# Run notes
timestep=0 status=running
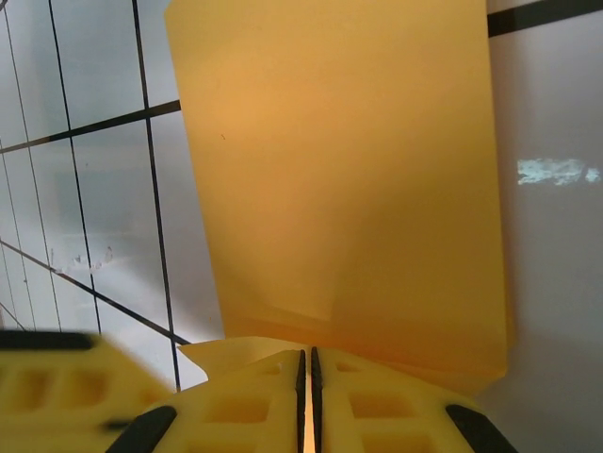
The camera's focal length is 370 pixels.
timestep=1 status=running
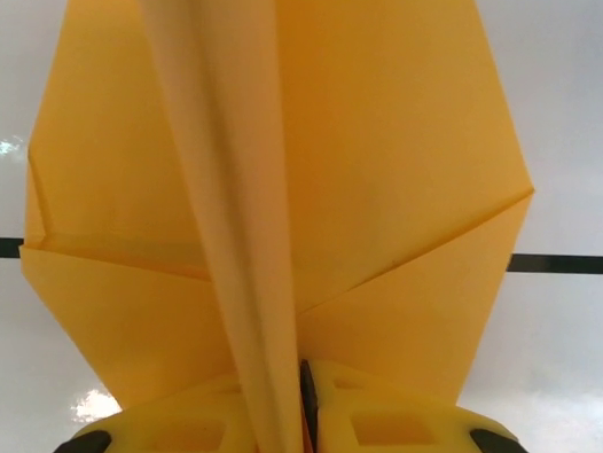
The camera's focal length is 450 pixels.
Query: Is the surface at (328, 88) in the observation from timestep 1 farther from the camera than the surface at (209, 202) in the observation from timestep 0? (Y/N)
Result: N
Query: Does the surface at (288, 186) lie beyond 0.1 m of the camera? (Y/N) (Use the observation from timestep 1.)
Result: N
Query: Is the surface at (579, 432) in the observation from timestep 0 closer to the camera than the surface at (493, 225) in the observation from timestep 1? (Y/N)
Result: Y
